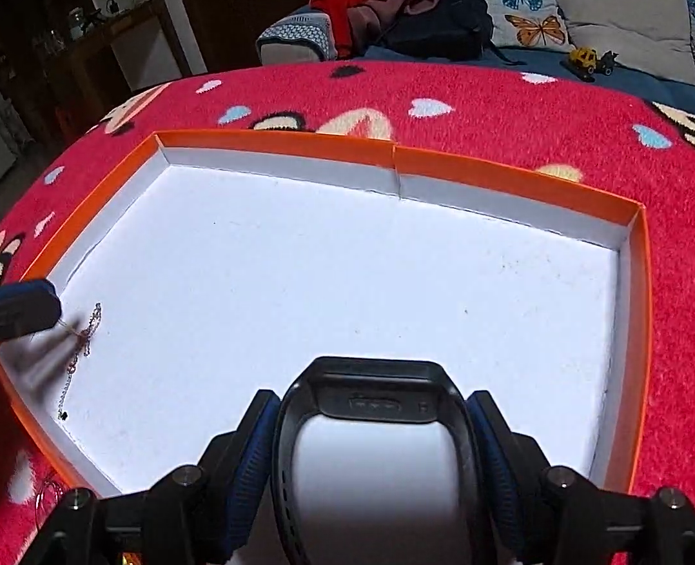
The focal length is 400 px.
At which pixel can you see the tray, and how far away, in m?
(632, 329), 0.111 m

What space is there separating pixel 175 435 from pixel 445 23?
1.318 m

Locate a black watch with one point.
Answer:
(374, 394)

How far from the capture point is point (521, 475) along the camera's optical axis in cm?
6.6

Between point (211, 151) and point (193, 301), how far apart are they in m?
0.111

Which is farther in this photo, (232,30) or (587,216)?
(232,30)

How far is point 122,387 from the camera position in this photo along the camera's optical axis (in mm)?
157

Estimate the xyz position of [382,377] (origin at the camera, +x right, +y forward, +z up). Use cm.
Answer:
(1.0, 11.0, -2.7)

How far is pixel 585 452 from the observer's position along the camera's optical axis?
106 mm

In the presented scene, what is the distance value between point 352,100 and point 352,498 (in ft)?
0.874

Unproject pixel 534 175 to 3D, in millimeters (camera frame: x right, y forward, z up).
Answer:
(78, 149, 46)

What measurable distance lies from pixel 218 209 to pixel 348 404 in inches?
5.78

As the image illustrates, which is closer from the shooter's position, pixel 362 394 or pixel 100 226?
pixel 362 394

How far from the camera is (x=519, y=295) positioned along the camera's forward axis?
0.485ft

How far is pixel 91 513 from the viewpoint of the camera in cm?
5.3

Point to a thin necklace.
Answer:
(82, 338)

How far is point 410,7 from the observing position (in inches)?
43.18

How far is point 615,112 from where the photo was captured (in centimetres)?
22.5

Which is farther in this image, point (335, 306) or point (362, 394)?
point (335, 306)

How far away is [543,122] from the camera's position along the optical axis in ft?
0.736
